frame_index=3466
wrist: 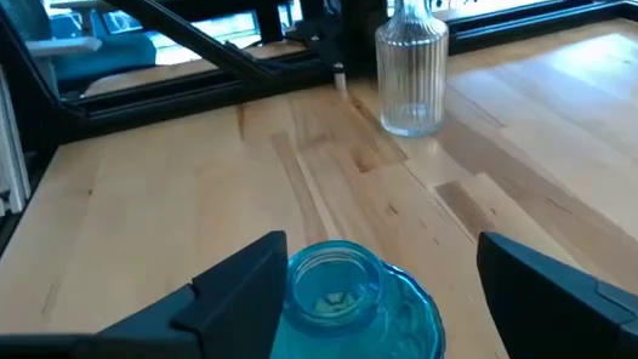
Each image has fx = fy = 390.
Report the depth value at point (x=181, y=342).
2.1 inches
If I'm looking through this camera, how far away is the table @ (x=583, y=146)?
12.1 inches
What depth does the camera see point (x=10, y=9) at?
14.7 inches
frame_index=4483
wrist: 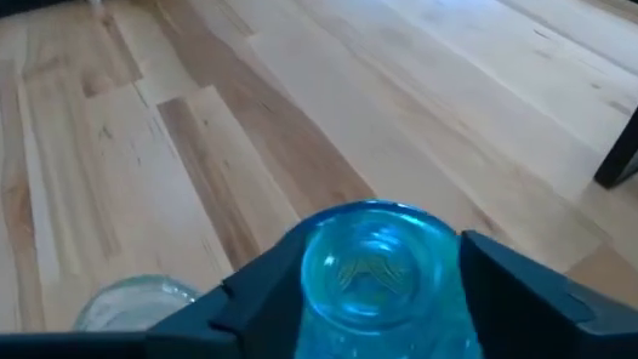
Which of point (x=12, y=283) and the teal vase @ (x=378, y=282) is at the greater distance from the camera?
Point (x=12, y=283)
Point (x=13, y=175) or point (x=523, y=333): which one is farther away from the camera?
Point (x=13, y=175)
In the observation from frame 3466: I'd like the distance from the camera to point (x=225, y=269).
3.2 inches
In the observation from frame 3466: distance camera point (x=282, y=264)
3.9 inches
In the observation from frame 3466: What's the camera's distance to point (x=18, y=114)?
15.4 inches
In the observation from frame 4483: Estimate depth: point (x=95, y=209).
9.5 inches
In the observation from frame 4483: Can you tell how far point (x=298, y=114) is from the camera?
11.0 inches
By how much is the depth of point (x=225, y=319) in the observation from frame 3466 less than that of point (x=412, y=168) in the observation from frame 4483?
6.7 inches
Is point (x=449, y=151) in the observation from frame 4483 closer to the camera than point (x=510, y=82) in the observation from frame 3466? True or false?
True
